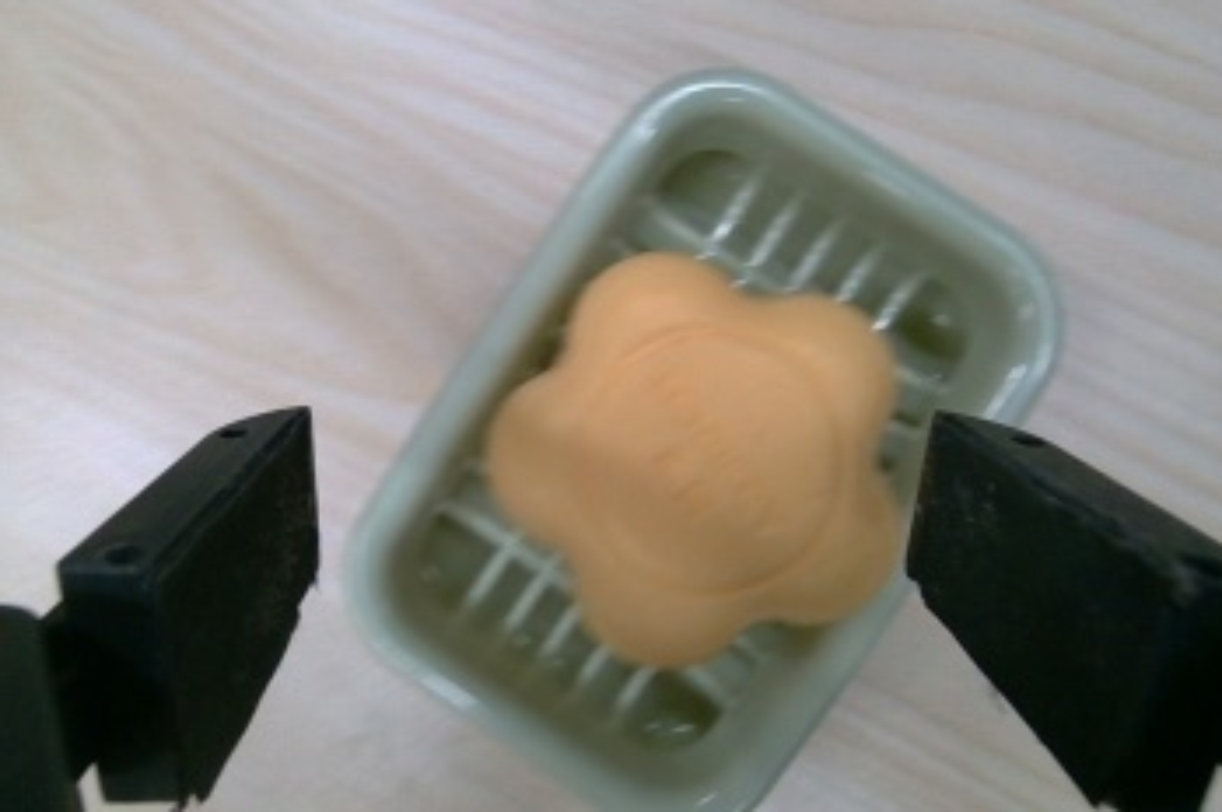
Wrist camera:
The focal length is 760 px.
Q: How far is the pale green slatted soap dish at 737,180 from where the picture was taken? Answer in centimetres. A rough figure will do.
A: Depth: 14 centimetres.
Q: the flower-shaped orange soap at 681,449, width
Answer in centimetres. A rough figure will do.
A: About 6 centimetres across.
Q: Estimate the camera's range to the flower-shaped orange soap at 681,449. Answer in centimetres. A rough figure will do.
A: About 11 centimetres.
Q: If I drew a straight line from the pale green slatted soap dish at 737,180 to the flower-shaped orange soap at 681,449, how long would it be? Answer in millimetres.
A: Roughly 60 millimetres.
